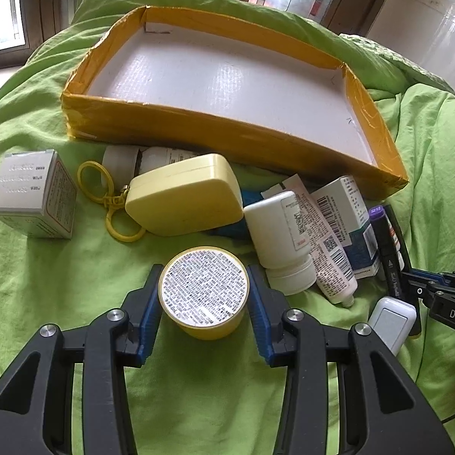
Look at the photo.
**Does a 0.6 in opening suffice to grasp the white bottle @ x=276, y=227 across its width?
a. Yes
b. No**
b

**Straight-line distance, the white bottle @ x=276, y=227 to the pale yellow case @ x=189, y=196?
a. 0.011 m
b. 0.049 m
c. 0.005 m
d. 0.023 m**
b

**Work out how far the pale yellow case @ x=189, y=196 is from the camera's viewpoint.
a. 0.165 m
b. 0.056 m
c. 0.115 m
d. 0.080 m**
c

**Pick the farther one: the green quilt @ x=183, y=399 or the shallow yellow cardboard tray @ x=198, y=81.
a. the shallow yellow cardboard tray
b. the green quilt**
a

